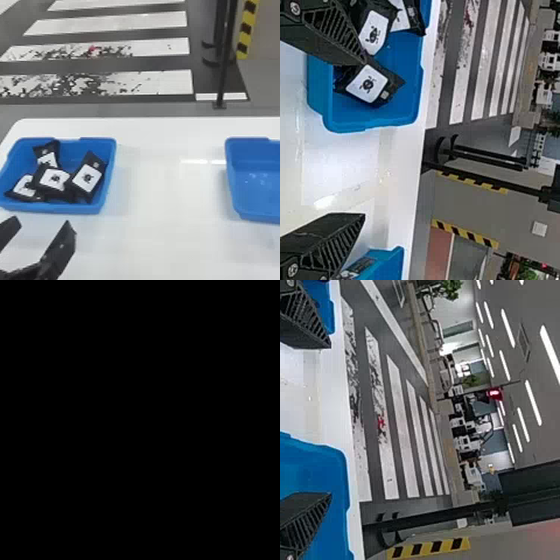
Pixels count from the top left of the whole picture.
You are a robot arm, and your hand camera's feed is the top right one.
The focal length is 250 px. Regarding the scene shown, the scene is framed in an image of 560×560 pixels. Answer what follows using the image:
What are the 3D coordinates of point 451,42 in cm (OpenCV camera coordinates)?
(31.0, -96.1, 246.0)

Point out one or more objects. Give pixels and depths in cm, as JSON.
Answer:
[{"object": "packet", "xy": [367, 85], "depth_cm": 46.4}]

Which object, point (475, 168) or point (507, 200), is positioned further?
point (475, 168)

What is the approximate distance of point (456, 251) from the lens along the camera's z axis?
4.180m

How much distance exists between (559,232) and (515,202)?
1.610 ft

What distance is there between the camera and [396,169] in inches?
26.27

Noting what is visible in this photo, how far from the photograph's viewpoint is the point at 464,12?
2.563 m

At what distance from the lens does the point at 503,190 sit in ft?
8.091

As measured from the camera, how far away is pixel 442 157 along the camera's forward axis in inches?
110.38

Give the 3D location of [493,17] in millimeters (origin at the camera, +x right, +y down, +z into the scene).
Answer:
(1035, -1710, 3392)

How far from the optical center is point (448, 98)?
2685 millimetres

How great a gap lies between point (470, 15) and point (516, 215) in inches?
86.13

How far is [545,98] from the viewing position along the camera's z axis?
334.81 inches

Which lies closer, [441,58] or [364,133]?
[364,133]

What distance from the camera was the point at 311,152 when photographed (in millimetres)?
445

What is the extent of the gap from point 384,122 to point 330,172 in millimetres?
134

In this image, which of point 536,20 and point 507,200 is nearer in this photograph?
point 507,200

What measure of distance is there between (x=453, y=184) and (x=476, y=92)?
4.563 feet
